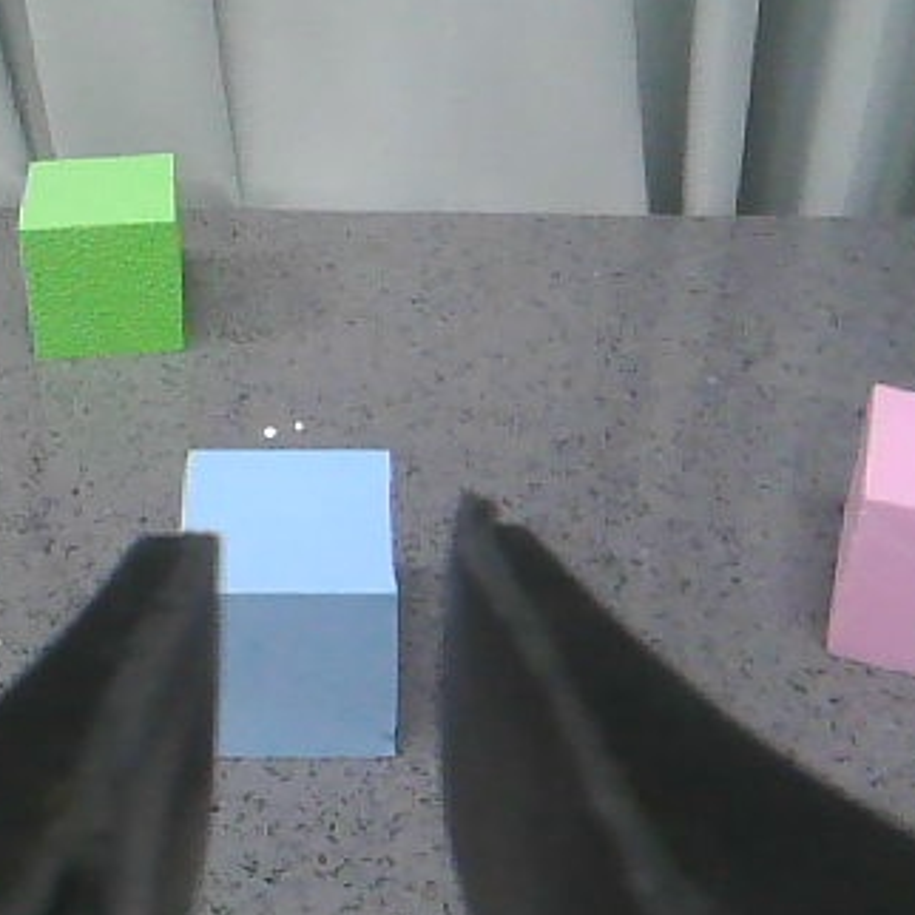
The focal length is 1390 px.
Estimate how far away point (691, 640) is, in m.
0.426
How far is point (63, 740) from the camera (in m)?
0.080
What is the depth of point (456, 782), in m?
0.111
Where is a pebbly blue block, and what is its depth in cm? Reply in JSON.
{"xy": [299, 515], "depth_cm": 38.5}
